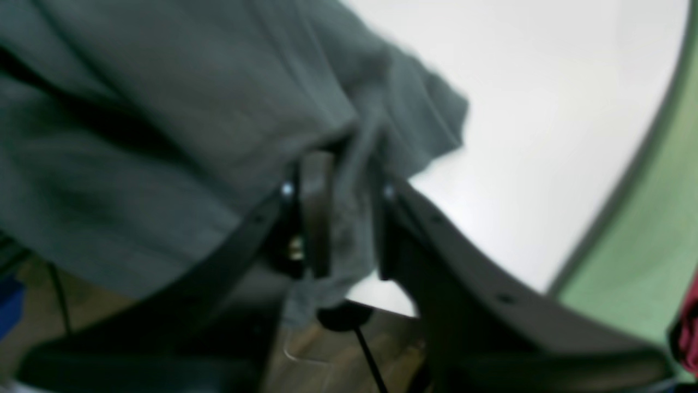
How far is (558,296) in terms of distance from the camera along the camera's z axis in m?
0.25

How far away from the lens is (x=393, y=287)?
205 mm

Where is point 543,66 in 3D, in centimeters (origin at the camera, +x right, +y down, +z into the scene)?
(12.1, -8.2, 18.6)

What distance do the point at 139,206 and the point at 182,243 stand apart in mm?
23

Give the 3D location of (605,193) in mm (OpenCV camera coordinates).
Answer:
(198, -3, 230)

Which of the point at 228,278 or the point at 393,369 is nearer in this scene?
the point at 228,278

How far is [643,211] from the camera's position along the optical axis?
0.802ft

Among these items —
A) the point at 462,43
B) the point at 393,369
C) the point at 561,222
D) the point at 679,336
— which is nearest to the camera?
the point at 462,43

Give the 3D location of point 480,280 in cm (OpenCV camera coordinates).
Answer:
(2.7, 1.7, 6.1)

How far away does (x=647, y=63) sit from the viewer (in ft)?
0.68

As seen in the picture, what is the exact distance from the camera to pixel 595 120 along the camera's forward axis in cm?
20.8

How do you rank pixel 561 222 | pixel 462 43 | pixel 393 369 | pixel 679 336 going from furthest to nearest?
pixel 393 369
pixel 679 336
pixel 561 222
pixel 462 43

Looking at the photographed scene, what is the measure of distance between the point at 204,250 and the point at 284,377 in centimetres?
115.1

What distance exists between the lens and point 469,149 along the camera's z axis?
18.9cm

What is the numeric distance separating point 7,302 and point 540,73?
465 millimetres

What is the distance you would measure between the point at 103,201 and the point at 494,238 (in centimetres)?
22.7

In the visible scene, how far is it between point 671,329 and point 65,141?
1.723ft

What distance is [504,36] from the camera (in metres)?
0.17

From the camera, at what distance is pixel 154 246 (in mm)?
131

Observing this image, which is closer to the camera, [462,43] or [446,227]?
[446,227]

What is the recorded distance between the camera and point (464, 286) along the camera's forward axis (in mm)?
60

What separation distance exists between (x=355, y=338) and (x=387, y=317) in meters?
0.14

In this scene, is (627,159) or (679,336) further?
(679,336)
